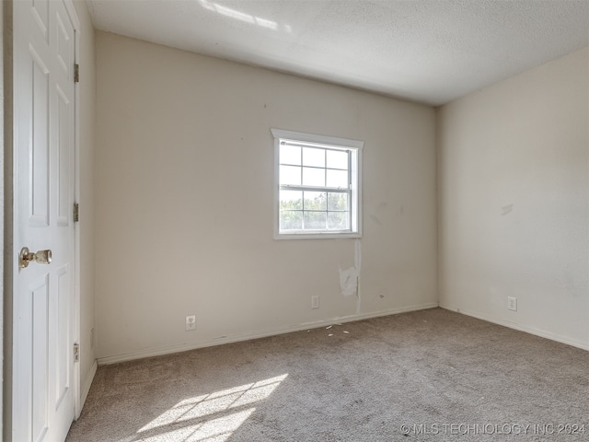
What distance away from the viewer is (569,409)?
1833 mm

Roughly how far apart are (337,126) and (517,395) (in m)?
2.72

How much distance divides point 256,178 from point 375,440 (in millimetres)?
2198

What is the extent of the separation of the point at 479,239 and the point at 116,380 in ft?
12.2

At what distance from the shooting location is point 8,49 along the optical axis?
0.96 metres

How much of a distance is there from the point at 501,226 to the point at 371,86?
6.74 feet

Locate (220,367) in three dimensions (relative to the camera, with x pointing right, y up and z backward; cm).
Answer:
(-56, -110, -237)

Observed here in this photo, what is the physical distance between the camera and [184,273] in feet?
8.82

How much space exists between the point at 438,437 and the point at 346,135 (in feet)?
9.08

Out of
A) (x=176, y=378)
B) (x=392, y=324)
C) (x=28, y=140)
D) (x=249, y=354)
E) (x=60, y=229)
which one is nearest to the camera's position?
(x=28, y=140)

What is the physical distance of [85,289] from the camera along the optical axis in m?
2.06

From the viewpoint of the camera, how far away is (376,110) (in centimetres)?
369

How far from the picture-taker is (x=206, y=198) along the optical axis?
2.78 meters

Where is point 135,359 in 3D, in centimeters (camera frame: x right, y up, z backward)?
(-125, -109, -250)

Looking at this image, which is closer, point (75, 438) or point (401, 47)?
point (75, 438)

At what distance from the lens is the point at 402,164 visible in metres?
3.86

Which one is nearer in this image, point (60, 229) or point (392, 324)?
point (60, 229)

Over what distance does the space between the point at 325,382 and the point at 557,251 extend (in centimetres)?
248

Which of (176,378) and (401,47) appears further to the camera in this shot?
(401,47)

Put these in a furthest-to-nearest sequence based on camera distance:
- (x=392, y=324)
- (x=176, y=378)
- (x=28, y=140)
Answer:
1. (x=392, y=324)
2. (x=176, y=378)
3. (x=28, y=140)

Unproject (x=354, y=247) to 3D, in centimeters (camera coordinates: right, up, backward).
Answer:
(67, -29, -351)

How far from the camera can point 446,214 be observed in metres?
3.99

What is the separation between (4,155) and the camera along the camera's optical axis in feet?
3.12
